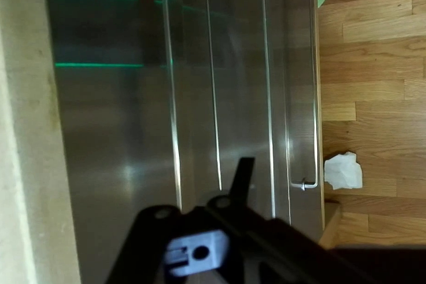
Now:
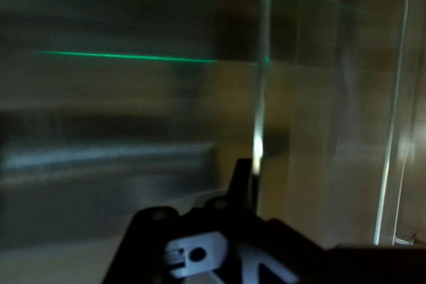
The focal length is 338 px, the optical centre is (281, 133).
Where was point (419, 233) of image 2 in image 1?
[307, 175]
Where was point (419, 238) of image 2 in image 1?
[308, 180]
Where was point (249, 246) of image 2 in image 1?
on the gripper
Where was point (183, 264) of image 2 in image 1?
on the gripper
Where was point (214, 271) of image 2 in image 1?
on the gripper
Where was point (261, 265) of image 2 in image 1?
on the gripper
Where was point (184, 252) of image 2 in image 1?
on the gripper
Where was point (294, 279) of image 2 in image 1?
on the gripper
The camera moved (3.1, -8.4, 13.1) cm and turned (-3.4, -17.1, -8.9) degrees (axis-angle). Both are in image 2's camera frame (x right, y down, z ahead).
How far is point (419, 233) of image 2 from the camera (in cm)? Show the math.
Same point in image 1: (307, 175)
Lens distortion: small
Corrected for the turn = (307, 175) rotated by (3.4, 17.1, 8.9) degrees = (407, 169)
Parallax in y = 169 - 233 = -64 px
Pixels from centre = 169 - 133 = 36 px
Depth = (focal length * move down - pixels from centre * move ahead) / parallax = (338 * (-8.4) - 36 * 13.1) / (-64) = (-2839.2 - 471.6) / (-64) = -3310.8 / (-64) = 51.7 cm
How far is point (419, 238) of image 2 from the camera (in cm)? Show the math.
Same point in image 1: (308, 180)
Lens distortion: small
Corrected for the turn = (308, 180) rotated by (3.4, 17.1, 8.9) degrees = (407, 174)
Parallax in y = 174 - 238 = -64 px
Pixels from centre = 174 - 133 = 41 px
Depth = (focal length * move down - pixels from centre * move ahead) / parallax = (338 * (-8.4) - 41 * 13.1) / (-64) = (-2839.2 - 537.1) / (-64) = -3376.3 / (-64) = 52.8 cm
